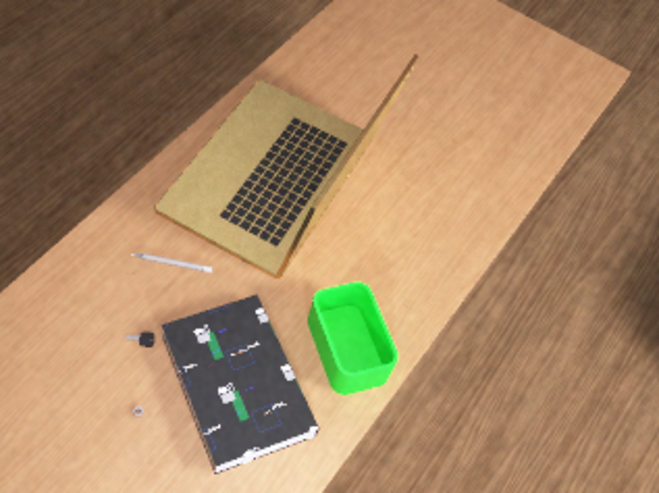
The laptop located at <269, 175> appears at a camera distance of 1.5 meters.
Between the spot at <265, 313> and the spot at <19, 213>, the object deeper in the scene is the spot at <19, 213>.
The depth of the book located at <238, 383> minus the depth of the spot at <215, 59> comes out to -1.5 meters.
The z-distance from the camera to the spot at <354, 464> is 2.1 meters.
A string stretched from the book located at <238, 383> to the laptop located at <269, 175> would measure 0.4 meters.
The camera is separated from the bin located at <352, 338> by 1.3 meters.
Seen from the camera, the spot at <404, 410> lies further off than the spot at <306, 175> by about 0.7 meters.
